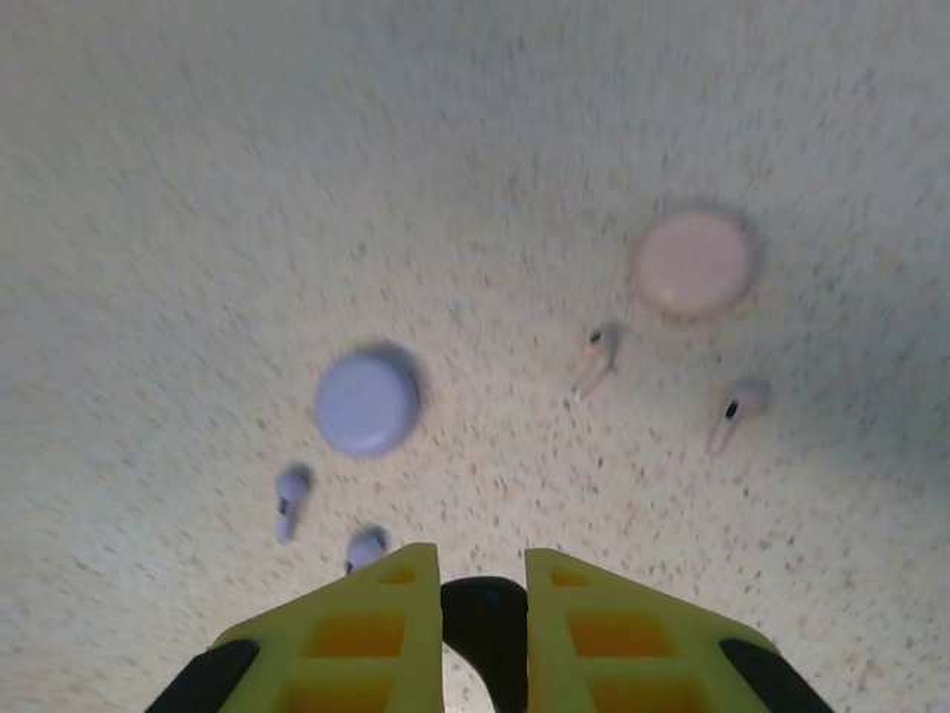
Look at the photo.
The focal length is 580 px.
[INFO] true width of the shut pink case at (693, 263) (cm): 4.9
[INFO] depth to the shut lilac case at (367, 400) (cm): 26.6
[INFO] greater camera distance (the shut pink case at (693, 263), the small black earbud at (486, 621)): shut pink case
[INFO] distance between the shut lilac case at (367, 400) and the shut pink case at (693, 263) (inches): 6.1
